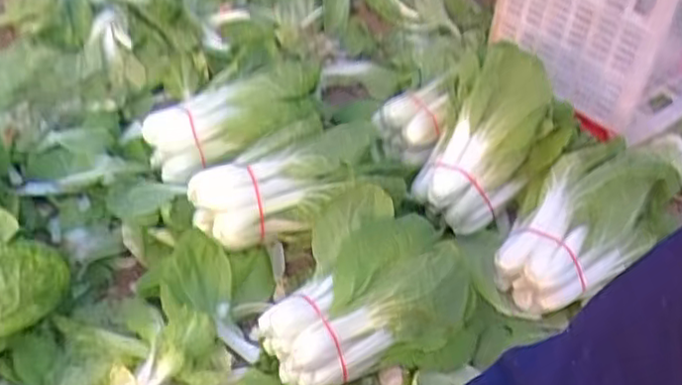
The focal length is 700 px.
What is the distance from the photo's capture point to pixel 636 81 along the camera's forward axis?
112.3 cm

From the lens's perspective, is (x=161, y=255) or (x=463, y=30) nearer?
(x=161, y=255)

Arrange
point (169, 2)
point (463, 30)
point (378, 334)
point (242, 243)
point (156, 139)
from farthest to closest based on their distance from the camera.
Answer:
point (463, 30)
point (169, 2)
point (156, 139)
point (242, 243)
point (378, 334)

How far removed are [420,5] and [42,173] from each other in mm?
832

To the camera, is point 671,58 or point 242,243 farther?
point 671,58

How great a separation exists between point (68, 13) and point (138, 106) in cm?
24.9

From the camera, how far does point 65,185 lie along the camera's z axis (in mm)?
1044

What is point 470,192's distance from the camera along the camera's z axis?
0.983m

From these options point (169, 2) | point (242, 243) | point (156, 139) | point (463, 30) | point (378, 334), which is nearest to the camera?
point (378, 334)

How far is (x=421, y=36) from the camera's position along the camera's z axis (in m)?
1.427

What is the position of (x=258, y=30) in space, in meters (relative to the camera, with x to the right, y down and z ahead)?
(-0.153, -0.300, 1.300)

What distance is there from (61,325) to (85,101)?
0.488m

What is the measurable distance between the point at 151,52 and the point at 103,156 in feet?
0.892

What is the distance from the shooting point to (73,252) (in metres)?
0.949

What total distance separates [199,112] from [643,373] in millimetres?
817

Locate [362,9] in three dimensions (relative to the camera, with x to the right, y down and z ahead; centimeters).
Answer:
(4.4, -37.5, 143.8)

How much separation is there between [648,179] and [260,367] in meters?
0.546

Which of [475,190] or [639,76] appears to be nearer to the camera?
[475,190]

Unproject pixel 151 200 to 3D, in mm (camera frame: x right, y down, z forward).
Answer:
(-263, 12, 970)

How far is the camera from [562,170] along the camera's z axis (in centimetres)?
94.5

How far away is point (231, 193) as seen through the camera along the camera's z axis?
0.921m

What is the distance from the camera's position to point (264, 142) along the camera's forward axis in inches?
38.16

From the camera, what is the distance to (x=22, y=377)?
79.8 cm
